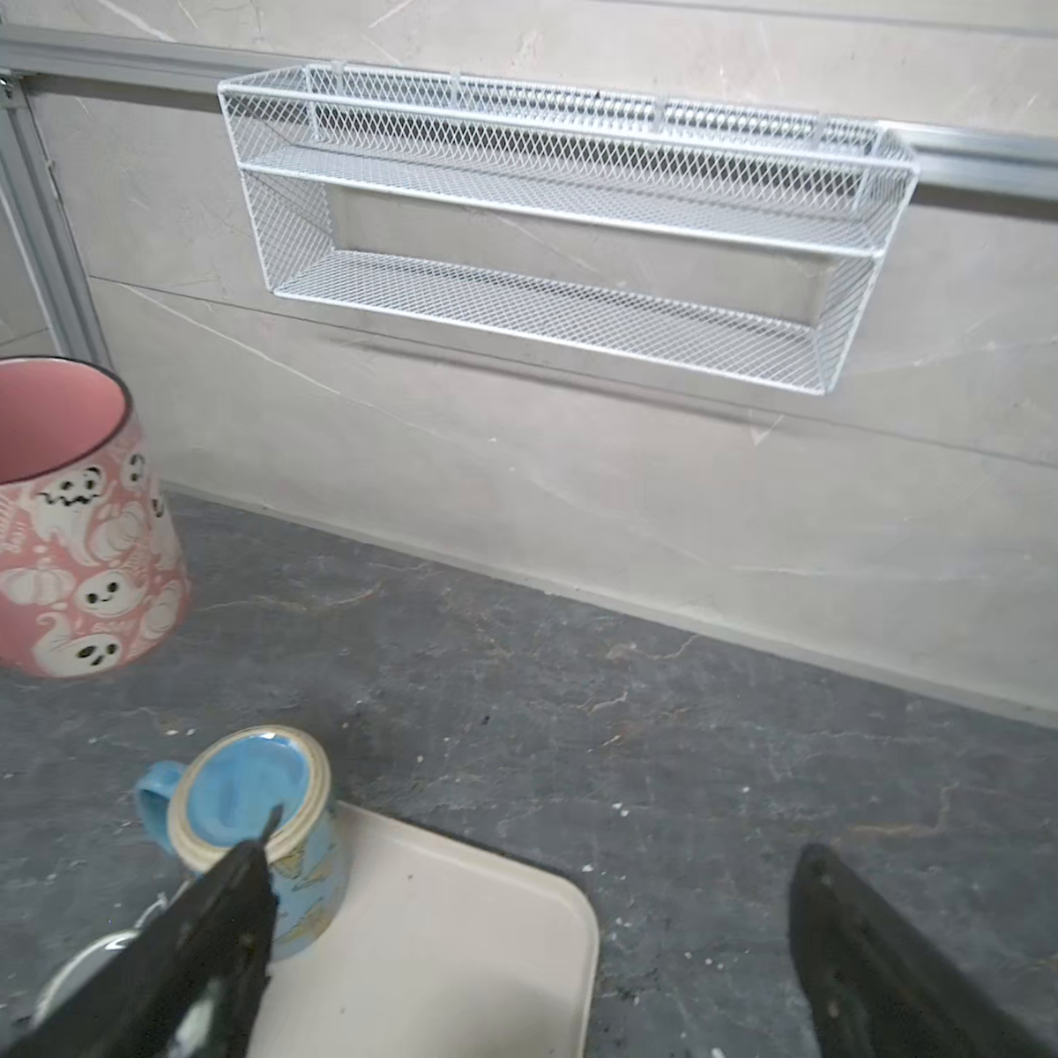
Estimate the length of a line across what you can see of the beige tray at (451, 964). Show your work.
Real span ≈ 17.3 cm
Edge pixels: (322, 937), (588, 1006)
Span in the image = √((588 - 322)² + (1006 - 937)²) = 275 px
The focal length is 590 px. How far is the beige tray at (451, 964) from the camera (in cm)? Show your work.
Depth = focal length · real span / span in the image = 590 · 17.3 / 275 = 37.1 cm
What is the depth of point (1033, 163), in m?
0.382
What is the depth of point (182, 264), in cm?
62.0
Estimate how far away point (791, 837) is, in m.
0.462
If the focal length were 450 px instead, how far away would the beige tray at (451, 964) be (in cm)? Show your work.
Depth = focal length · real span / span in the image = 450 · 17.3 / 275 = 28.3 cm
